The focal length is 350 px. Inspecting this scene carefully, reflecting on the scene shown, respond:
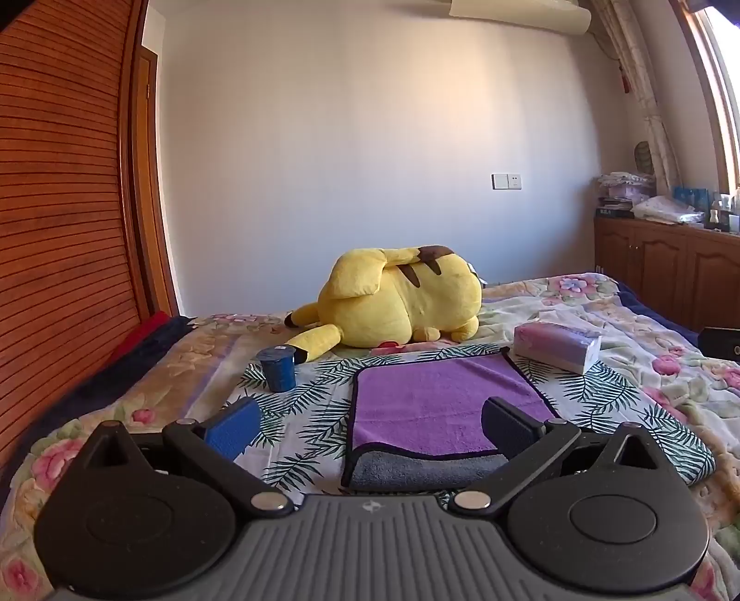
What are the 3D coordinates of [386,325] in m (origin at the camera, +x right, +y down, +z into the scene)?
(0.029, 0.012, 0.743)

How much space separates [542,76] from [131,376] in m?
2.281

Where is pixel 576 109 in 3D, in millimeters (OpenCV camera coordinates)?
(1195, -1241, 1479)

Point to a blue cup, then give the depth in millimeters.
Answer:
(278, 368), 548 millimeters

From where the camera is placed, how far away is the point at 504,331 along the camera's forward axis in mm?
770

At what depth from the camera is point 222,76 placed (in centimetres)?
141.7

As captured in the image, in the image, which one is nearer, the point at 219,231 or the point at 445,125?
the point at 445,125

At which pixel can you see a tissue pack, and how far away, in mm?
(558, 345), 533 mm

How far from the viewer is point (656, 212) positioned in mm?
1148

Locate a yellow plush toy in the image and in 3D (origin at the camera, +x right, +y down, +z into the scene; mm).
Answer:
[398,301], at (54, -42, 757)

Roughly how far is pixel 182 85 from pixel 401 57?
124.5 centimetres

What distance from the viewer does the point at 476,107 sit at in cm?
151.7

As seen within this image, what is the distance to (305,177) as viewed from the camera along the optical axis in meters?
1.624

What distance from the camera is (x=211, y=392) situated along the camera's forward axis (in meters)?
0.582

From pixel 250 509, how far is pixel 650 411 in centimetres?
53.4

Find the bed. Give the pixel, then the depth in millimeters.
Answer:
(648, 352), 569 millimeters

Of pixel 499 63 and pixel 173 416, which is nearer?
pixel 173 416

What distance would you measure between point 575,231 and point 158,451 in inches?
82.83

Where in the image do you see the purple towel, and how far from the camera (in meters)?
(440, 402), 0.481 meters

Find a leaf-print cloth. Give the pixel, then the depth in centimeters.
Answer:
(319,420), 47.1 centimeters

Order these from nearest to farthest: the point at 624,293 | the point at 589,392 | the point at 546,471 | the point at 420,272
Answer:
the point at 546,471 → the point at 589,392 → the point at 420,272 → the point at 624,293

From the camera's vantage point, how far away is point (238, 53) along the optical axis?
1.377 meters

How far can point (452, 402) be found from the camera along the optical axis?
0.478 meters
